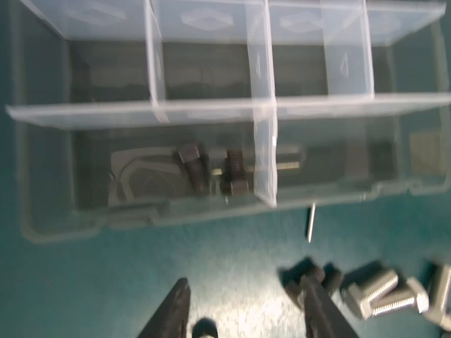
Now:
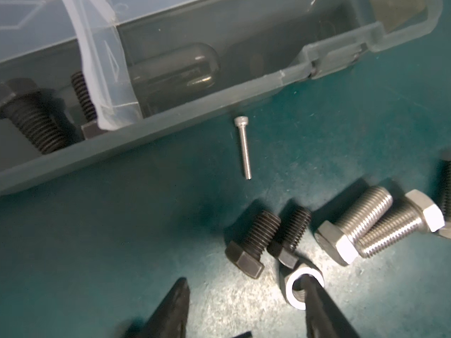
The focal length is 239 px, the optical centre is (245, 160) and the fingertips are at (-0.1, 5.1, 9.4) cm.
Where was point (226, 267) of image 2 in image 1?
[280, 298]
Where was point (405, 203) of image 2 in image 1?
[405, 285]
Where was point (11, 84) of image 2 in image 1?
[198, 148]
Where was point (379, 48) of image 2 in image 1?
[415, 193]
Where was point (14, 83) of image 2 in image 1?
[199, 147]
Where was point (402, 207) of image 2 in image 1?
[402, 288]
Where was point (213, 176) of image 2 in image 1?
[286, 231]
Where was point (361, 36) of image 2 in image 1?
[407, 184]
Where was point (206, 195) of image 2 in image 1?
[278, 243]
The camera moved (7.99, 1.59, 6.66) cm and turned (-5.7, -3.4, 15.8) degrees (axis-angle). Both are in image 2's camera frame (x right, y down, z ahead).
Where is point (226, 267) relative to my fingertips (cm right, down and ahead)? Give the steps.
Match in image 1: (280, 298)
Lens distortion: small
Corrected for the turn = (280, 298) rotated by (5.7, 3.4, -15.8) degrees = (324, 254)
Shift in x = 324 - 226 = 98 px
Pixels from centre = 324 - 245 = 79 px
Depth = (focal length · move right - pixels from centre · move ahead) / shift = (239 · 7.99 - 79 · 6.66) / 98 = (1909.61 - 526.14) / 98 = 1383.47 / 98 = 14.1 cm
Right of the camera ≈ -1.1 cm
Down from the camera ≈ 5.9 cm
Offset = (right, down, depth) - fingertips = (-1.1, 5.9, 14.1) - (-0.1, 5.1, 9.4) = (-1.0, 0.8, 4.7) cm
Would closing now pinch that exact spot? no
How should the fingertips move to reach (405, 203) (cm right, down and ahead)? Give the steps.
Match in image 1: (405, 285)
Lens distortion: small
Corrected for the turn = (405, 285) rotated by (5.7, 3.4, -15.8) degrees = (445, 212)
Shift in x = 445 - 405 = 40 px
Pixels from centre = 445 - 245 = 200 px
Depth = (focal length · move right - pixels from centre · move ahead) / shift = (239 · 7.99 - 200 · 6.66) / 40 = (1909.61 - 1332) / 40 = 577.61 / 40 = 14.4 cm
Right of the camera = (x - centre x) · depth / focal length = (405 - 245) · 14.4 / 239 = 9.6 cm
Down from the camera = (y - centre y) · depth / focal length = (203 - 160) · 14.4 / 239 = 2.6 cm
Offset = (right, down, depth) - fingertips = (9.6, 2.6, 14.4) - (-0.1, 5.1, 9.4) = (9.7, -2.5, 5.0) cm
Would closing now pinch that exact spot? no
